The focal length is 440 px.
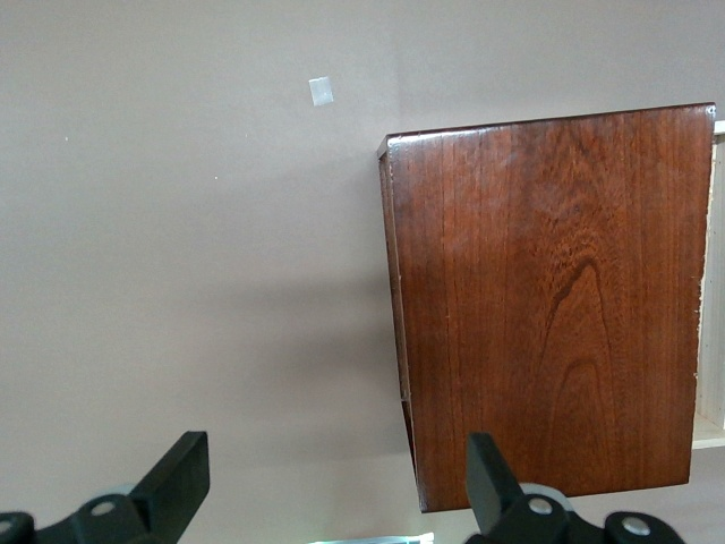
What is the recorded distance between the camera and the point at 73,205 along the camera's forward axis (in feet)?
1.793

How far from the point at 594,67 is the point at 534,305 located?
345 mm

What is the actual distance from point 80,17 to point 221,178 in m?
0.234

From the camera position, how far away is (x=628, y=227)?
35.4 cm

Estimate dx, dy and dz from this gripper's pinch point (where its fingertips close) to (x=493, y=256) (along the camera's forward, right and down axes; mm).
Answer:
(193, 114, -79)

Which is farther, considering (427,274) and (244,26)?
(244,26)

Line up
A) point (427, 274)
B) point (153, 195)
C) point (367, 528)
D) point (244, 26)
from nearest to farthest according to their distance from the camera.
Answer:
point (427, 274) → point (244, 26) → point (153, 195) → point (367, 528)

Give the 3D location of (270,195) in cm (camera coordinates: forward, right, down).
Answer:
(55.0, -12.0, -10.2)

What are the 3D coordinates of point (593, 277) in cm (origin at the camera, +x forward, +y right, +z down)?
(36.3, 18.9, 0.0)

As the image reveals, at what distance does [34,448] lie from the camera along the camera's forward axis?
2.031 ft

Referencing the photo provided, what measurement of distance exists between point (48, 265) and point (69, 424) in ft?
0.747

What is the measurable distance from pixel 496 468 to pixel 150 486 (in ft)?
0.311

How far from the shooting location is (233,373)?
1.971ft

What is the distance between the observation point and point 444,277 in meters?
0.360

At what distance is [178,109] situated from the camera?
524 millimetres

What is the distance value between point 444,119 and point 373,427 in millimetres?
425

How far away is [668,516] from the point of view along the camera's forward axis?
2.192ft

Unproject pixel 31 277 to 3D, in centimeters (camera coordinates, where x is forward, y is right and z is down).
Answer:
(56.6, -43.6, 0.0)

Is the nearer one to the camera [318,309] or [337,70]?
[337,70]

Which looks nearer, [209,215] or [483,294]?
[483,294]

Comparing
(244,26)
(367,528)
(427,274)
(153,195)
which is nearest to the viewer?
(427,274)

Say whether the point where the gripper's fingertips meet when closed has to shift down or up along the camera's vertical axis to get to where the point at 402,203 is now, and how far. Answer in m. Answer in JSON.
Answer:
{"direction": "up", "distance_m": 0.120}

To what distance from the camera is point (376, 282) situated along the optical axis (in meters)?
0.577

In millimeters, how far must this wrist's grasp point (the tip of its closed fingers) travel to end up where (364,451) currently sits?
504

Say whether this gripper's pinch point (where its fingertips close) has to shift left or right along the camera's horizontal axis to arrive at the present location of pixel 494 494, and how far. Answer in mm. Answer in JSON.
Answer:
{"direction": "right", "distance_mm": 44}

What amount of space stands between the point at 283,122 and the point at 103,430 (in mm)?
493

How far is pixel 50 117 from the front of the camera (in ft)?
1.716
